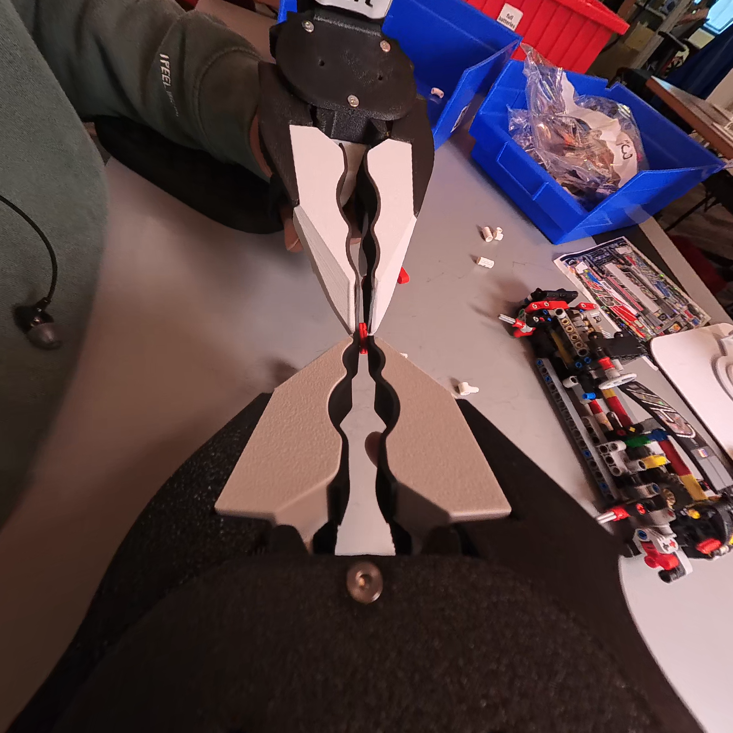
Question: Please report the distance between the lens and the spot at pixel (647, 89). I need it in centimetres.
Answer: About 179.8 centimetres

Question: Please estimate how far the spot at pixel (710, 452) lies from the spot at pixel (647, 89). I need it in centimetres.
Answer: About 271.3 centimetres

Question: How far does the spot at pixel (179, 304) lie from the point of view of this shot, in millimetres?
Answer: About 208 millimetres

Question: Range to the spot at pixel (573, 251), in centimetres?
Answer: About 40.0 centimetres

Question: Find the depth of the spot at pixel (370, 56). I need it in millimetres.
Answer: About 159 millimetres

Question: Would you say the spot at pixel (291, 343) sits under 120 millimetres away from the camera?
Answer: Nope

